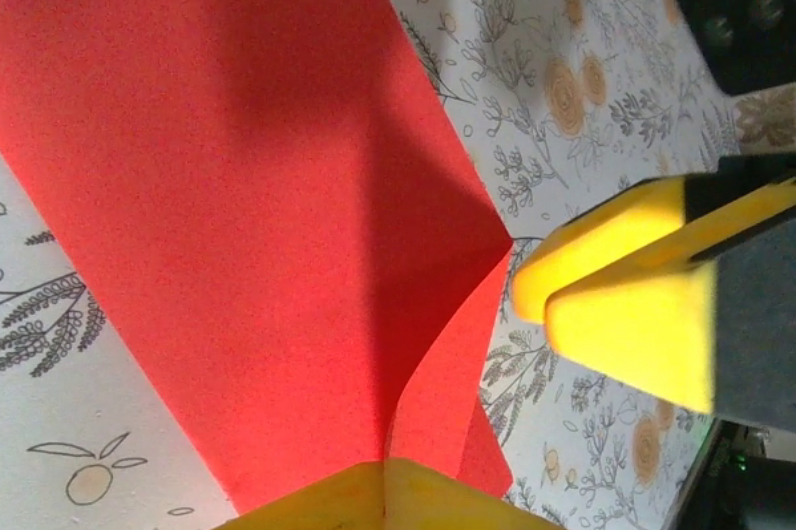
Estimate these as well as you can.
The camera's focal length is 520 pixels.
Input: Given the gripper's current pointing direction, how far ahead of the fingertips is the red paper sheet located at column 235, row 150, in m?
Output: about 0.062 meters
Input: How far must the arm move sideways so the gripper is aligned with the red paper sheet located at column 235, row 150, in m?
Output: left by 0.037 meters
